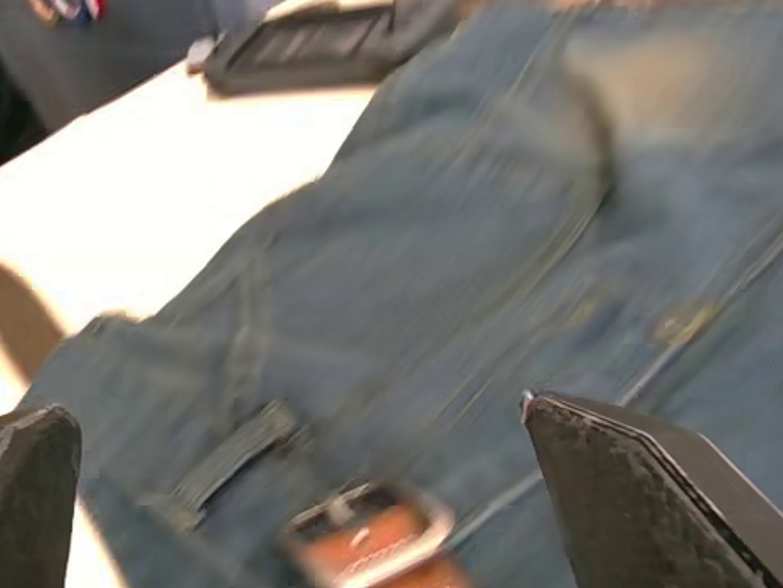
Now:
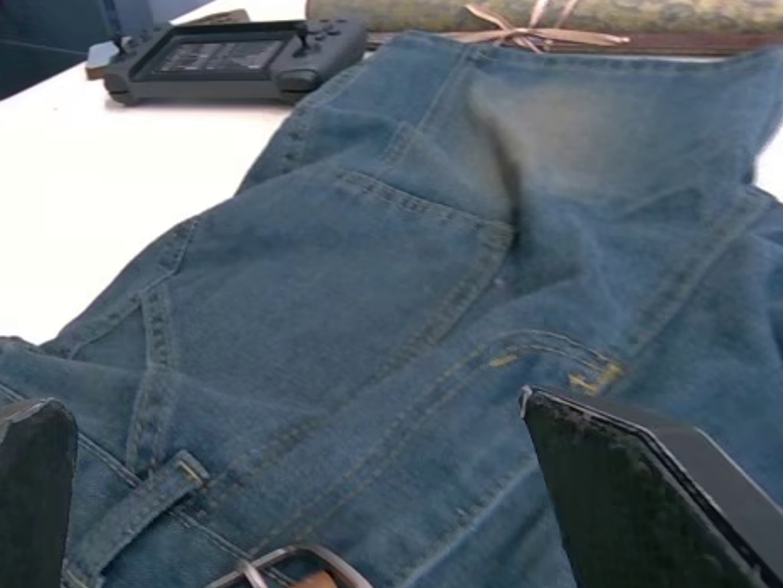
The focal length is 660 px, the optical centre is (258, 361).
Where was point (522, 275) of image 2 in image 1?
[611, 229]
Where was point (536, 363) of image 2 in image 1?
[620, 312]
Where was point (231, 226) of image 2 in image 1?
[321, 201]
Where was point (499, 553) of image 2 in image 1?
hidden
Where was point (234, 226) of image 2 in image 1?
[324, 200]
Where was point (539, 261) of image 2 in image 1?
[628, 215]
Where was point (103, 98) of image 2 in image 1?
[203, 90]
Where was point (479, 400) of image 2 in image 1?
[561, 349]
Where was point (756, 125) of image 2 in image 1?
out of view
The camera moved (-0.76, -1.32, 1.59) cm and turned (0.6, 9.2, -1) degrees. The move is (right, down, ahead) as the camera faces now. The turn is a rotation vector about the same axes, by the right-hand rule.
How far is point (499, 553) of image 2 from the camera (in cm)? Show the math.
In image 1: hidden, so can't triangulate
Estimated depth: about 17.5 cm
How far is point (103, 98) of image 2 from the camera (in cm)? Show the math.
In image 1: (203, 90)
Lens distortion: small
Without the rotation = (203, 90) rotated by (-0.6, -9.2, 1) degrees = (99, 89)
Parallax in y = 89 - 98 = -9 px, too small to triangulate
Estimated depth: about 55.5 cm
